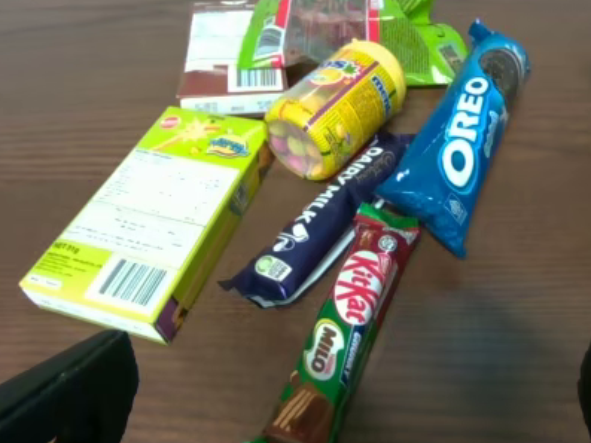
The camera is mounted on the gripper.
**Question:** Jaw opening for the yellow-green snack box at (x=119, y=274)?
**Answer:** about 3.1 inches

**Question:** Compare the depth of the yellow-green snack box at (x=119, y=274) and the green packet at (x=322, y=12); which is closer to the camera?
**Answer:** the yellow-green snack box

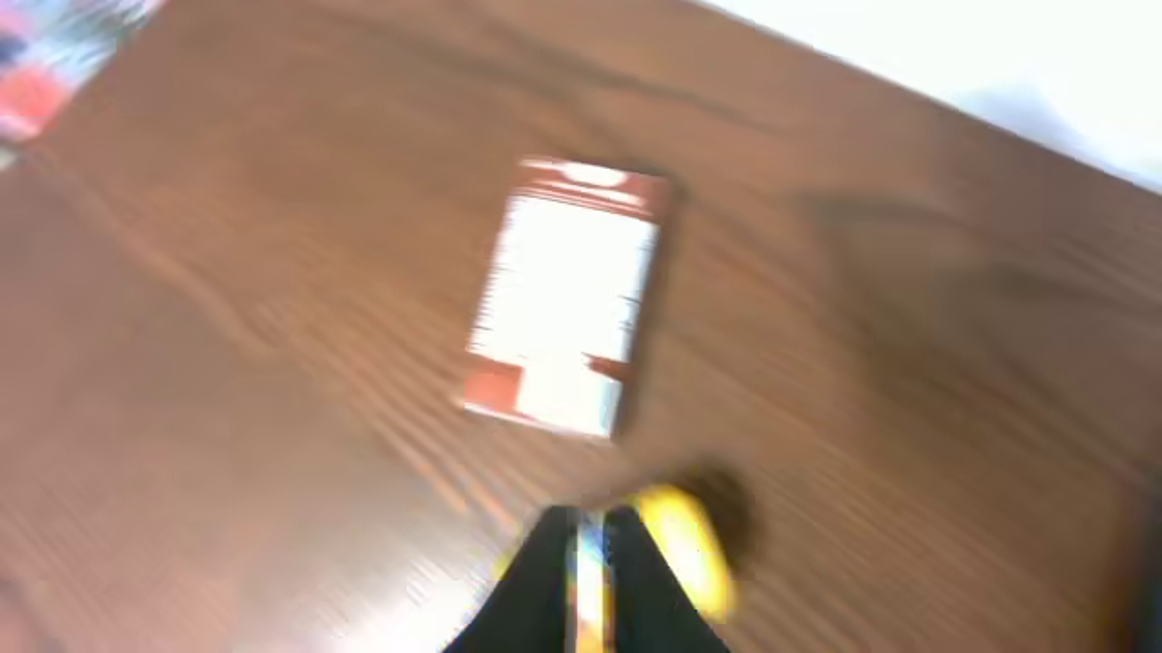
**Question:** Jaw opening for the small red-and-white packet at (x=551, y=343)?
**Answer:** about 3.3 inches

